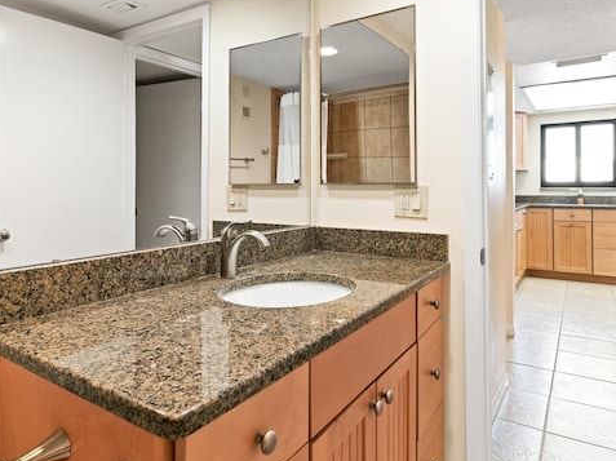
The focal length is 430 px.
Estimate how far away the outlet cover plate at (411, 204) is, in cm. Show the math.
Endpoints: (394, 202), (428, 202)
Actual size ≈ 13.4 cm
Size in the image = 428 - 394 = 34 px
Depth = focal length · actual size / size in the image = 430 · 13.4 / 34 = 169.5 cm
